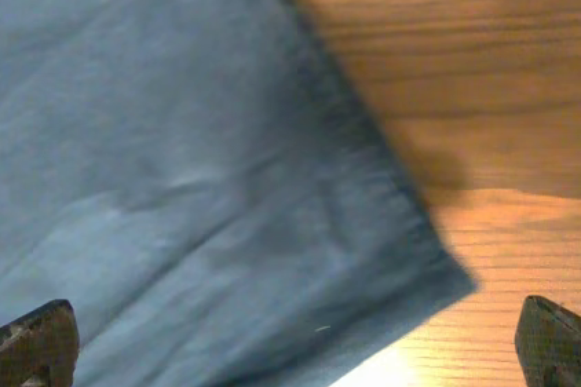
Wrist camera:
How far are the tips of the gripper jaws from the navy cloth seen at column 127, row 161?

14.0 centimetres

